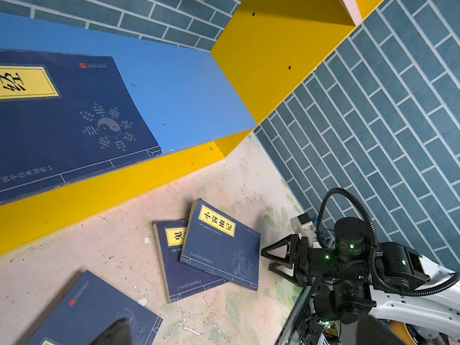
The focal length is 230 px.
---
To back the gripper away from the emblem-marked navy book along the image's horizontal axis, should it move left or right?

right

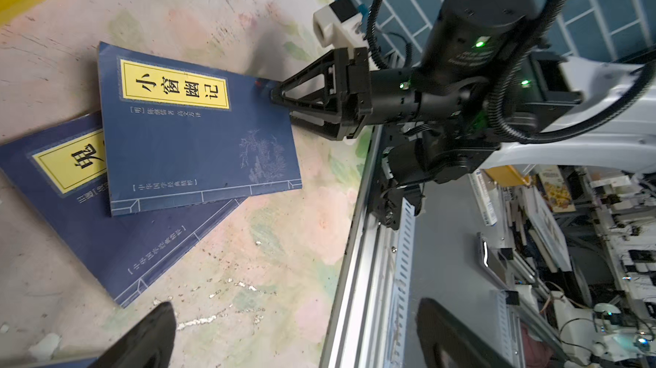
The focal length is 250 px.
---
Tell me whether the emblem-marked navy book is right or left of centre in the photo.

left

